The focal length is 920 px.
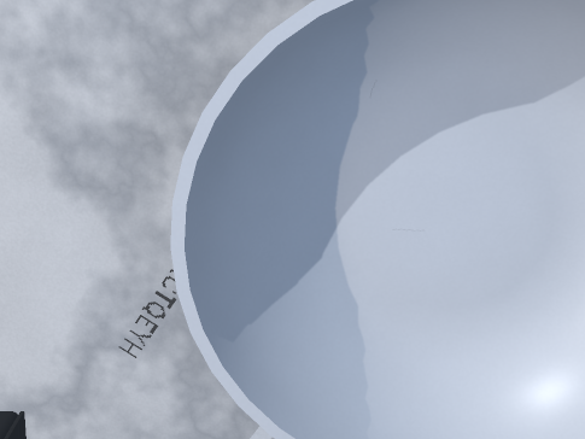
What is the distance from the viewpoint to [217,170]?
196mm

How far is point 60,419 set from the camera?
249 mm

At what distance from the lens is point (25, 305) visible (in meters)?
0.237

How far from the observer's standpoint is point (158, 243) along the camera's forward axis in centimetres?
22.7

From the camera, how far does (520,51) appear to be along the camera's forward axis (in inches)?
7.61

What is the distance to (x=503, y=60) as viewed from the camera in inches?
7.73

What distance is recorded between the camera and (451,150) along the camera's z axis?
0.207 meters

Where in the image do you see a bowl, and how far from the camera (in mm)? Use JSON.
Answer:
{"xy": [468, 228], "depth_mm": 213}

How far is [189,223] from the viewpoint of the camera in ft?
0.635

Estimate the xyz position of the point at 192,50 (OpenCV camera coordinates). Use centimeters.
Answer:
(-2.3, -3.9, 20.9)

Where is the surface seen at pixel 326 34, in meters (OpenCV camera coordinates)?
(0.007, -0.037, 0.185)

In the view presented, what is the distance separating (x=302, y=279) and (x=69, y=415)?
8.0 centimetres
